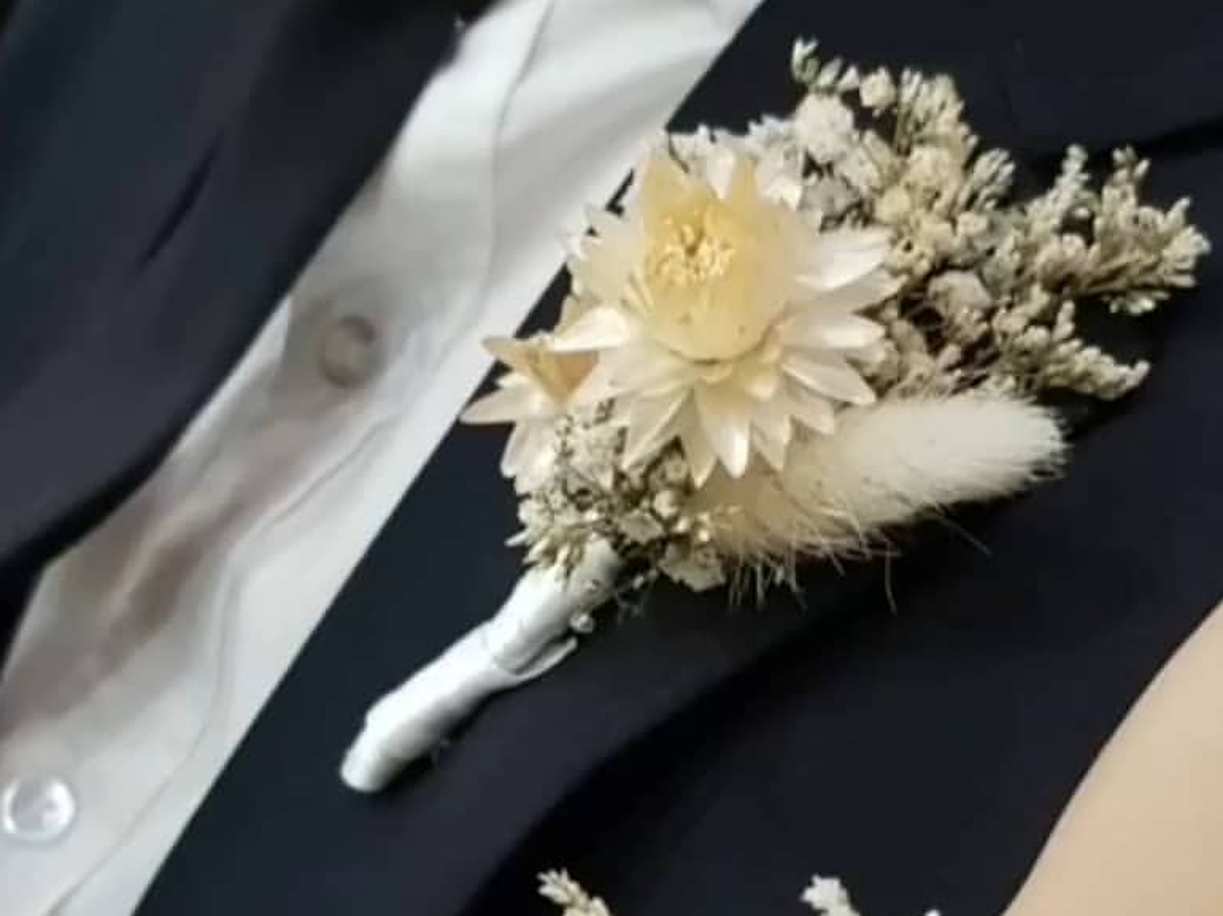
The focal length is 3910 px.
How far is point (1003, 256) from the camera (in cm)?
50.2
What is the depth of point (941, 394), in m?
0.497
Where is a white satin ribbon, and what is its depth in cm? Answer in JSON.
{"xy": [480, 669], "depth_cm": 51.9}
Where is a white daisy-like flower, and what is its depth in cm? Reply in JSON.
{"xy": [723, 316], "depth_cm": 48.0}
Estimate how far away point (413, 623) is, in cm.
54.4
